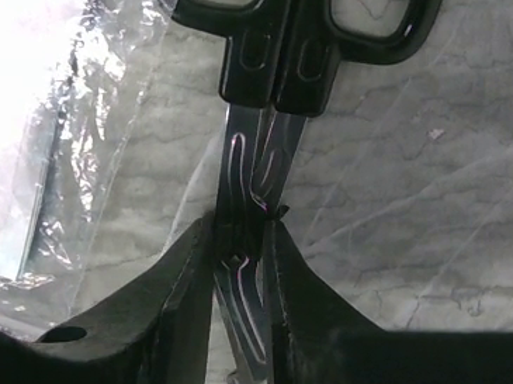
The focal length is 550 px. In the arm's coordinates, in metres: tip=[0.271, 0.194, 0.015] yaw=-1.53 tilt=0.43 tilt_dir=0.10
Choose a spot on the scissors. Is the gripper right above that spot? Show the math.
Scissors: pixel (269, 111)
Where the gripper would land: (238, 231)
Gap right in the picture ≈ 0.007 m
Gap up in the picture ≈ 0.036 m
Picture right, in the arm's axes = (cos(yaw), sin(yaw)) = (cos(-1.53), sin(-1.53)) = (0.041, -0.999)
Picture up, in the arm's axes = (-sin(yaw), cos(yaw)) = (0.999, 0.041)
Move = gap right × picture right + gap up × picture up = 0.007 × (0.041, -0.999) + 0.036 × (0.999, 0.041) = (0.036, -0.006) m
New position = tip + move = (0.271, 0.194) + (0.036, -0.006) = (0.307, 0.188) m
Distance to move = √(0.036² + (-0.006)²) = 0.036 m
Lined up (within 0.02 m)? 0.036 ≥ 0.02, so no
